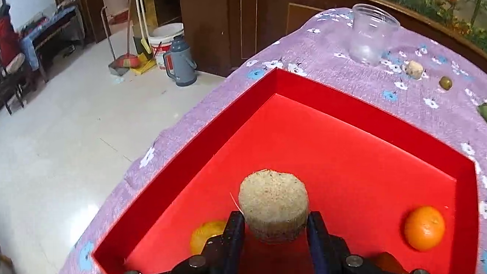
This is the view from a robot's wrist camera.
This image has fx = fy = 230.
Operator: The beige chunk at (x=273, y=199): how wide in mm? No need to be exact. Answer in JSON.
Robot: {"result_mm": 33}
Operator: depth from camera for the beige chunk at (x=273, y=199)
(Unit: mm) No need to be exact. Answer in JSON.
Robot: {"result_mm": 105}
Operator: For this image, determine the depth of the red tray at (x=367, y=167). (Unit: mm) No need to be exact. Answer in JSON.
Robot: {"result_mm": 192}
